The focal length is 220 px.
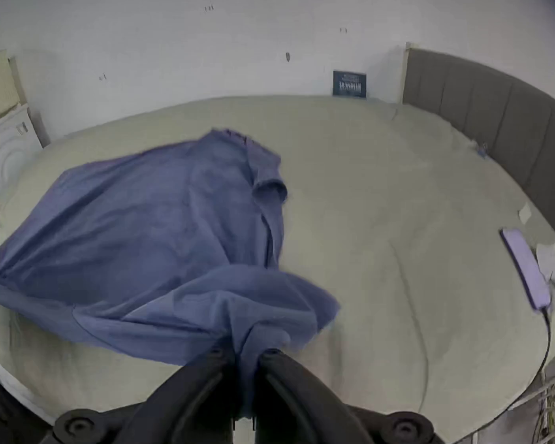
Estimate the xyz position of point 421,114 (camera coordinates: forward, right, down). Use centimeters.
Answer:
(70.6, 56.8, -42.2)

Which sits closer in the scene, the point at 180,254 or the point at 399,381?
the point at 399,381

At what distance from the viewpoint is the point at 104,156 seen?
0.494 metres

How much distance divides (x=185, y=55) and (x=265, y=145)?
2.781 feet

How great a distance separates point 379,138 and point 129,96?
120.1 centimetres

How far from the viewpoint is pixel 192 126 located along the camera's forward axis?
596mm

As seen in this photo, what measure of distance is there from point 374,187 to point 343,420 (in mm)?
350

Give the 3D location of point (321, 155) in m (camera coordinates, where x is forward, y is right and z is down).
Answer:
(0.423, 0.087, -0.129)

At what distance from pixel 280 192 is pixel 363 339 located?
0.214m

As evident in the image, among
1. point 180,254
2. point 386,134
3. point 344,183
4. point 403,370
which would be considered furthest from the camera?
point 386,134

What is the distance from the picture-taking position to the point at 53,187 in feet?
1.220

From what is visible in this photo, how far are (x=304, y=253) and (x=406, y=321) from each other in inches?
5.36

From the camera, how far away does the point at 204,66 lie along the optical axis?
2.899 feet

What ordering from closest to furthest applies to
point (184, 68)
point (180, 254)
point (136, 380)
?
1. point (136, 380)
2. point (180, 254)
3. point (184, 68)

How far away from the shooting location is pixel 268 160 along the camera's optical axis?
35.9 centimetres

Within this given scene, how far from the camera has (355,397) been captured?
0.147m

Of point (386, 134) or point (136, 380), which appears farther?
point (386, 134)

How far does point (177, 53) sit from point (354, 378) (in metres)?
1.280

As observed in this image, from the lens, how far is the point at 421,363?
16.3 cm

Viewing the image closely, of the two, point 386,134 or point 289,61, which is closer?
point 386,134

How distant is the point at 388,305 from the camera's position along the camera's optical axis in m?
0.208

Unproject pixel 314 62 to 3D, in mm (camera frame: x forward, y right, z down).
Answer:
(912, 200, -771)

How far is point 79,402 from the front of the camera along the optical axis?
110 millimetres
